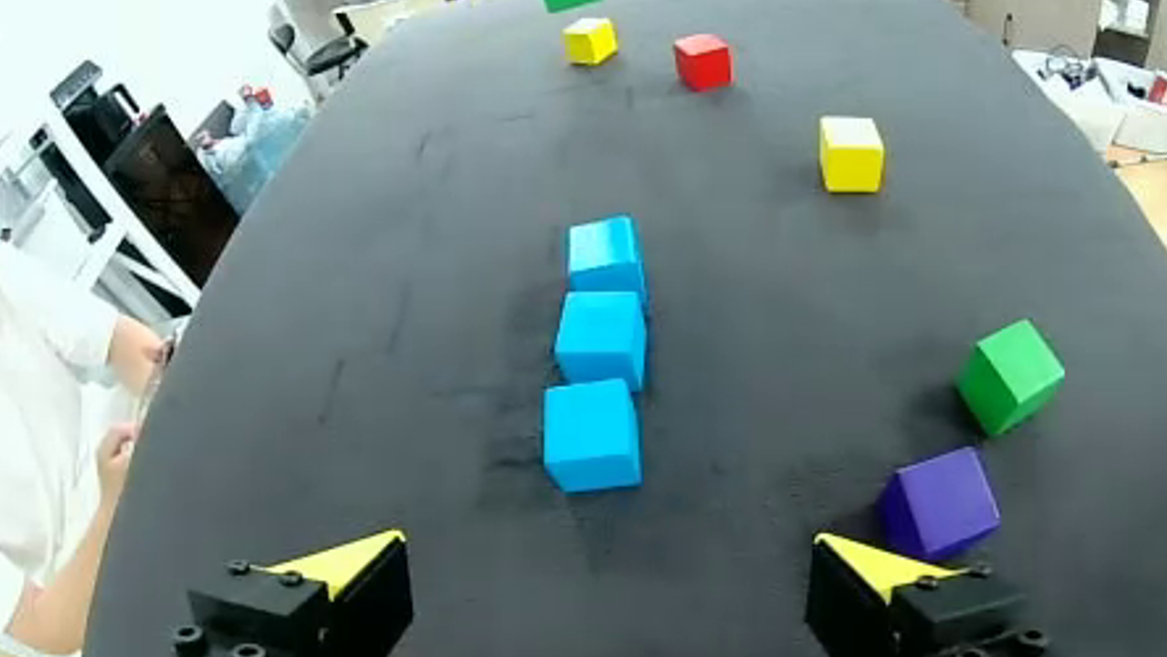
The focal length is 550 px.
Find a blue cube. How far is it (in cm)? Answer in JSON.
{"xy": [590, 419], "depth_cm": 19.1}
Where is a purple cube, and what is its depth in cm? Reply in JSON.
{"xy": [934, 505], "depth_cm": 14.6}
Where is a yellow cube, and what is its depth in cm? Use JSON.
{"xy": [852, 151], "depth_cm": 25.2}
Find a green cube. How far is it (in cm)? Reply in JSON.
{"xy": [1010, 379], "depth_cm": 16.3}
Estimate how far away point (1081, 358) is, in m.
0.187
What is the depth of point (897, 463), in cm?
18.6
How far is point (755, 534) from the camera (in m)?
0.184
